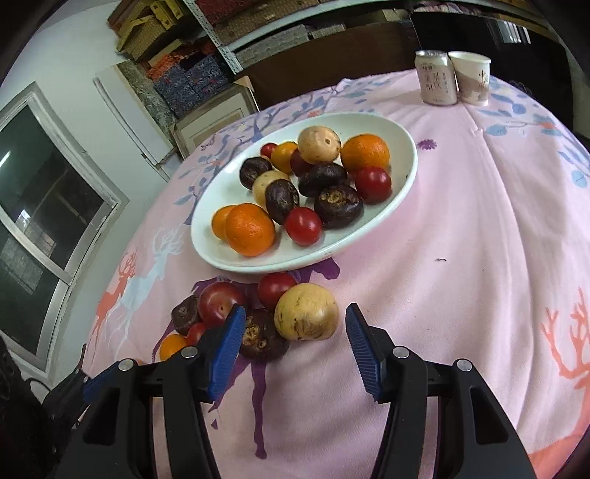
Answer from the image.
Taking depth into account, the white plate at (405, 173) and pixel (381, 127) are 9.8 cm apart.
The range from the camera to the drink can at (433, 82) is 22.4 cm.
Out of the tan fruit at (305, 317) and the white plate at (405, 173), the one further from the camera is the white plate.
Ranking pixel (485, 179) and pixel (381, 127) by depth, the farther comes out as pixel (381, 127).
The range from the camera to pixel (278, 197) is 18.4 cm.
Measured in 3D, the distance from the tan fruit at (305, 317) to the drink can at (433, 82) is 37.0 cm.
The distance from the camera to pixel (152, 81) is 98.7 cm.
